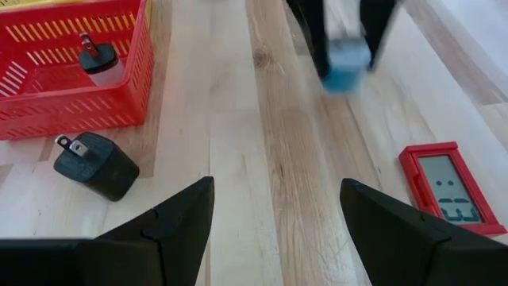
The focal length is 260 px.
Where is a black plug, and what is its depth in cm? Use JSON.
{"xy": [92, 162], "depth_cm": 16.1}
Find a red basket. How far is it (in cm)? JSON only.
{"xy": [53, 103], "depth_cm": 18.8}
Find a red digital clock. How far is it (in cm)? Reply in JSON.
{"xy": [447, 193], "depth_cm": 16.3}
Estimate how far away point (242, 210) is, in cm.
17.8
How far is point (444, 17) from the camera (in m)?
0.274
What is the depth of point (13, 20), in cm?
23.6
